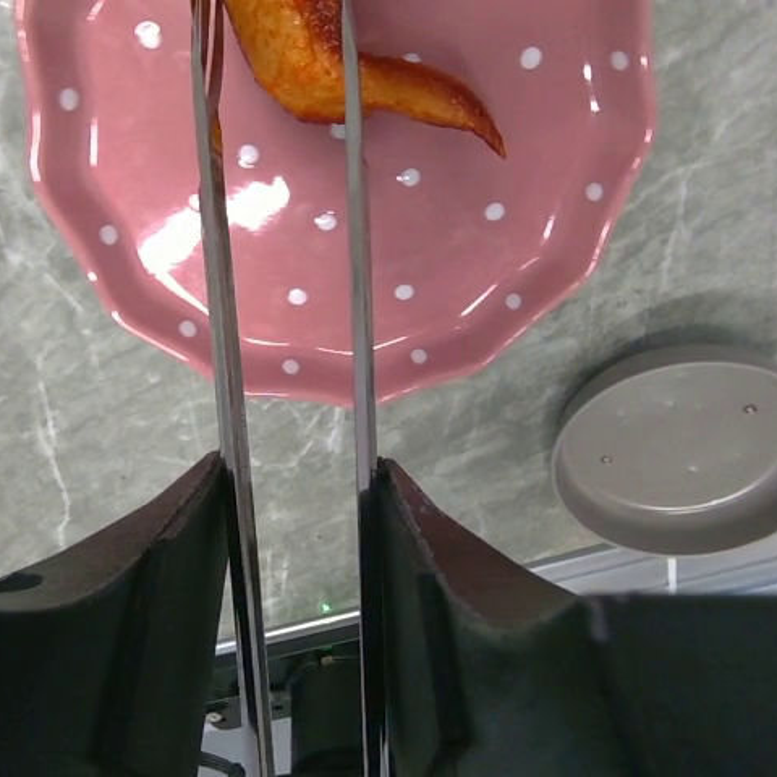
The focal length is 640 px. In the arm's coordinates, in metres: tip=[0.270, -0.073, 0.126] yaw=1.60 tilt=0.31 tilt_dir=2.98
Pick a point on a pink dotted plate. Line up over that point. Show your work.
Pink dotted plate: at (484, 238)
Going straight down, the gripper lands at: (300, 282)
Gap right in the image ≈ 0.068 m
Gap up in the image ≈ 0.017 m
Image right, in the arm's axes = (cos(yaw), sin(yaw)) = (cos(1.60), sin(1.60)) = (-0.029, 1.000)
Image up, in the arm's axes = (-sin(yaw), cos(yaw)) = (-1.000, -0.029)
Move = gap right * image right + gap up * image up = 0.068 * (-0.029, 1.000) + 0.017 * (-1.000, -0.029) = (-0.019, 0.068) m
New position = tip + move = (0.270, -0.073) + (-0.019, 0.068) = (0.251, -0.005) m
Length of the move = sqrt((-0.019)^2 + 0.068^2) = 0.071 m
Lined up to begin with (within 0.02 m)? 0.071 >= 0.02, so no
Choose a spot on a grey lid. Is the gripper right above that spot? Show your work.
Grey lid: at (693, 449)
Going straight down, the gripper lands at: (300, 282)
Gap right in the image ≈ 0.183 m
Gap up in the image ≈ -0.085 m
Image right, in the arm's axes = (cos(yaw), sin(yaw)) = (cos(1.60), sin(1.60)) = (-0.029, 1.000)
Image up, in the arm's axes = (-sin(yaw), cos(yaw)) = (-1.000, -0.029)
Move = gap right * image right + gap up * image up = 0.183 * (-0.029, 1.000) + (-0.085) * (-1.000, -0.029) = (0.080, 0.185) m
New position = tip + move = (0.270, -0.073) + (0.080, 0.185) = (0.350, 0.112) m
Length of the move = sqrt(0.080^2 + 0.185^2) = 0.202 m
Lined up (within 0.02 m)? 0.202 >= 0.02, so no
